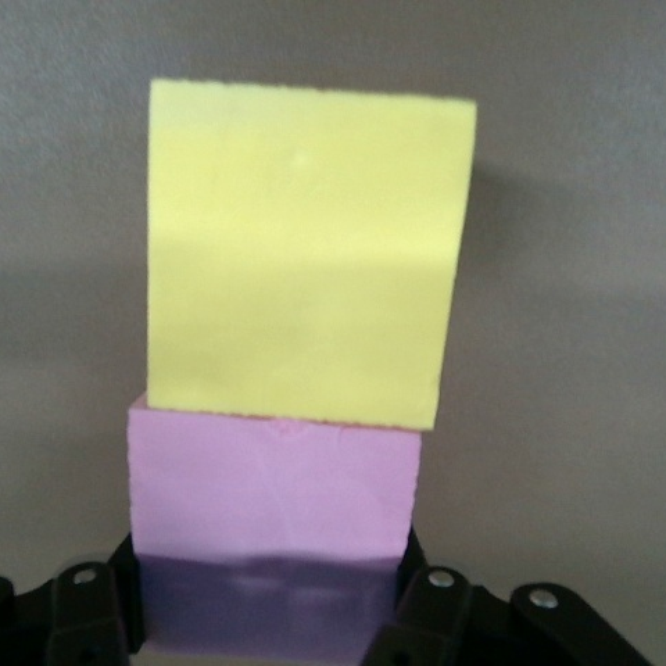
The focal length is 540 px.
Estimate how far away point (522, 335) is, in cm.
16.3
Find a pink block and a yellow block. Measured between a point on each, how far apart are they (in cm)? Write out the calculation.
Pink block: pixel (272, 523), depth ~ 11.5 cm
Yellow block: pixel (305, 208), depth ~ 9.7 cm
Gap across the image ~ 6.3 cm
Depth gap = 11.5 - 9.7 = 1.8 cm
Straight-line distance = sqrt(gap across the image**2 + depth gap**2) = sqrt(6.3**2 + 1.8**2) = 6.6 cm
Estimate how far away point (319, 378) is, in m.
0.10
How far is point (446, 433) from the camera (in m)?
0.17
